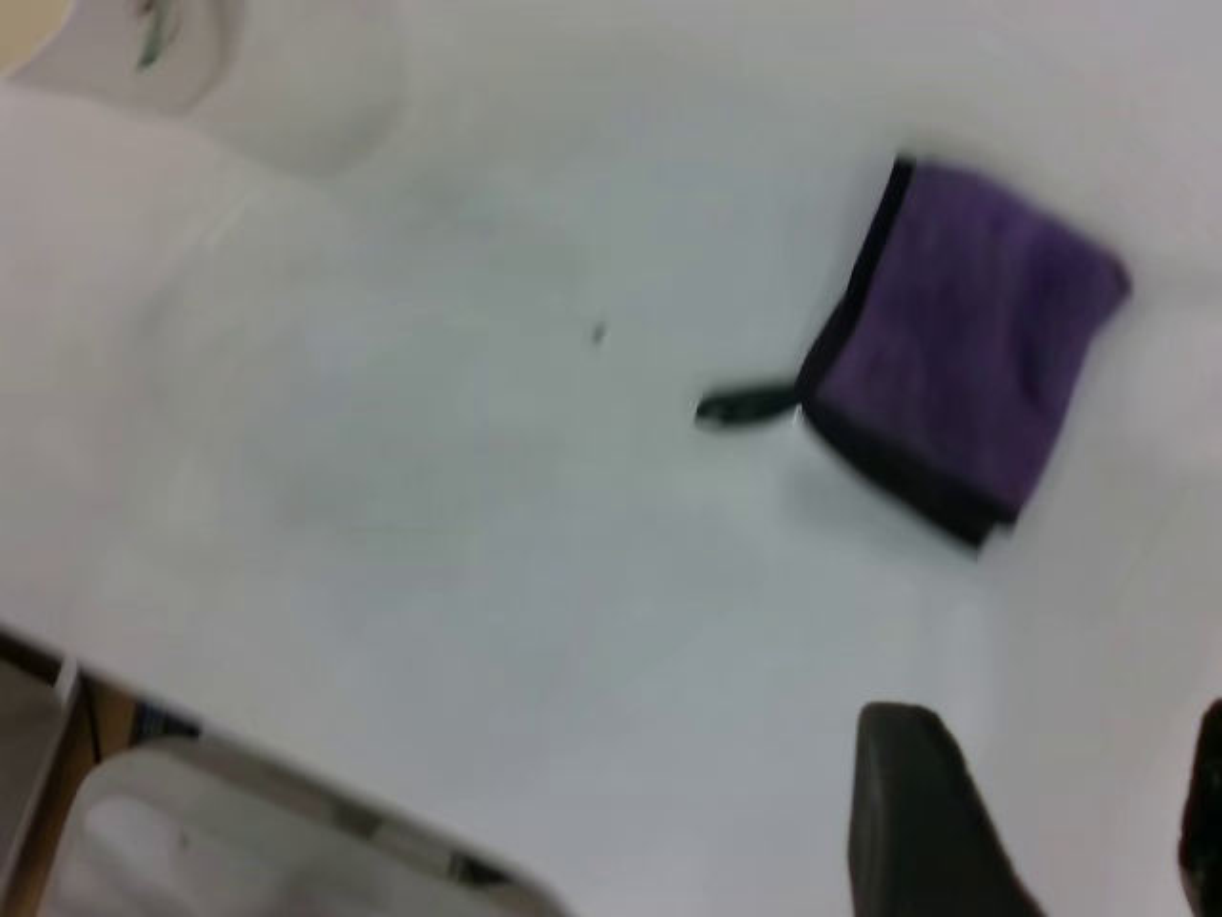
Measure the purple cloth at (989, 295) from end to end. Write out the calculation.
Real size ≈ 10.4 cm
Edges: (913, 456), (1031, 207)
Apparent size = √((1031 - 913)² + (456 - 207)²) = 276 px
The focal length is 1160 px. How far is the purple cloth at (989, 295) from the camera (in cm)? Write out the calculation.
Depth = focal length × real size / apparent size = 1160 × 10.4 / 276 = 43.7 cm
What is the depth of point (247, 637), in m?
0.55
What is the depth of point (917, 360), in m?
0.46
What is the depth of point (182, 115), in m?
0.52
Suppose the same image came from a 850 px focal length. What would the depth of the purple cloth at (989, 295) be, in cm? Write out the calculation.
Depth = focal length × real size / apparent size = 850 × 10.4 / 276 = 32.0 cm
